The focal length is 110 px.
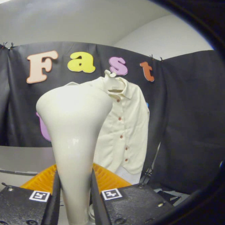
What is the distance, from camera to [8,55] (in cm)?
47.9

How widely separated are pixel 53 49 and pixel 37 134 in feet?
2.626

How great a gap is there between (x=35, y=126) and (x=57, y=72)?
489 mm

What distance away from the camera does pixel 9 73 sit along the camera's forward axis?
0.503 m

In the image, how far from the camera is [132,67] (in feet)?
3.327

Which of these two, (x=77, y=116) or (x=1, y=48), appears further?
(x=1, y=48)

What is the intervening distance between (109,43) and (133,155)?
243.6 centimetres

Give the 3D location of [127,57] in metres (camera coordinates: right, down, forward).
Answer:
(0.200, -0.631, 1.005)

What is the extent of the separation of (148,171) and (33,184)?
4.691 feet

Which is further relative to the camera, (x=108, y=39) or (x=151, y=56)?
(x=108, y=39)

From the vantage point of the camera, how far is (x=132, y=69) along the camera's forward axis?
3.325 ft

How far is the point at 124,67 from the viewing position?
3.168 feet

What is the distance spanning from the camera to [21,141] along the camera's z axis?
563 millimetres

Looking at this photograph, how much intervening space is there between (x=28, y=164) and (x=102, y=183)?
395 millimetres

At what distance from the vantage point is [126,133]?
0.541 m

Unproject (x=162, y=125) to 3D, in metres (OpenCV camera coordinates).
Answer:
(0.587, 0.158, 1.177)

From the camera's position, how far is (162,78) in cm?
119.0

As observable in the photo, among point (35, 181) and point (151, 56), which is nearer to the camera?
point (35, 181)

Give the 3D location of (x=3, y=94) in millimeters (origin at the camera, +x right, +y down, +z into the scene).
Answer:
(-700, -160, 457)

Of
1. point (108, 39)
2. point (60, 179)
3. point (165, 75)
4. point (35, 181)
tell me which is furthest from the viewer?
point (108, 39)

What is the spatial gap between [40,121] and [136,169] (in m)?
0.727

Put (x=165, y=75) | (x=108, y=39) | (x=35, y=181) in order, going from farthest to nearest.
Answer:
(x=108, y=39) > (x=165, y=75) > (x=35, y=181)

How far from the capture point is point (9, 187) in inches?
1.41
